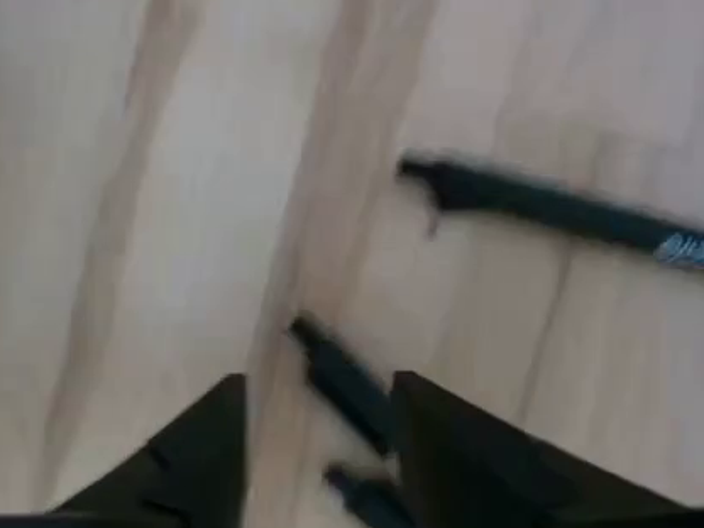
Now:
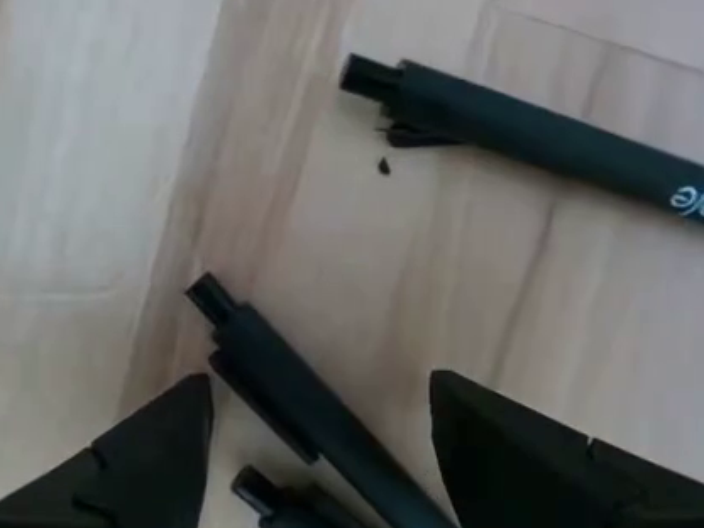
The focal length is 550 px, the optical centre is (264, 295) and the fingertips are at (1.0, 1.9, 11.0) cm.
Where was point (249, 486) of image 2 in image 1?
[332, 480]
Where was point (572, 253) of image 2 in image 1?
[588, 293]
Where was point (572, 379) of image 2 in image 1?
[591, 397]
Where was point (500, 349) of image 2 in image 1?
[530, 372]
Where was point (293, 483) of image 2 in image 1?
[373, 476]
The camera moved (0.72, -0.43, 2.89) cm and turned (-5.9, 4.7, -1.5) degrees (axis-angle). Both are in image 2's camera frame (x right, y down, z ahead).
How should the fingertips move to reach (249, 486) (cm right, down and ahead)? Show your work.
Match in image 1: (332, 480)
Lens distortion: small
Without the rotation = (332, 480) rotated by (5.9, -4.7, 1.5) degrees = (281, 419)
Parallax in y = 419 − 486 = -67 px
Pixels from centre = 419 − 295 = 124 px
Depth = (focal length × move down − pixels from centre × move ahead) / parallax = (550 × (-0.43) − 124 × 2.89) / (-67) = (-236.5 − 358.36) / (-67) = -594.86 / (-67) = 8.9 cm
Right of the camera = (x − centre x) × depth / focal length = (249 − 264) × 8.9 / 550 = -0.2 cm
Down from the camera = (y − centre y) × depth / focal length = (486 − 295) × 8.9 / 550 = 3.1 cm
From the fingertips = (right, down, depth) − fingertips = (-0.2, 3.1, 8.9) − (1.0, 1.9, 11.0) = (-1.2, 1.2, -2.1) cm
If I closed now, would that point be between the fingertips? yes
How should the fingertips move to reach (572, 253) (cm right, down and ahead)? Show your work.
Match in image 1: (588, 293)
Lens distortion: small
Without the rotation = (588, 293) rotated by (5.9, -4.7, 1.5) degrees = (532, 245)
Parallax in x = 532 − 572 = -40 px
Pixels from centre = 532 − 264 = 268 px
Depth = (focal length × move right − pixels from centre × move ahead) / parallax = (550 × 0.72 − 268 × 2.89) / (-40) = (396 − 774.52) / (-40) = -378.52 / (-40) = 9.5 cm
Right of the camera = (x − centre x) × depth / focal length = (572 − 264) × 9.5 / 550 = 5.3 cm
Down from the camera = (y − centre y) × depth / focal length = (253 − 295) × 9.5 / 550 = -0.7 cm
From the fingertips = (right, down, depth) − fingertips = (5.3, -0.7, 9.5) − (1.0, 1.9, 11.0) = (4.3, -2.6, -1.5) cm
If I closed now, would that point be between the fingertips? no
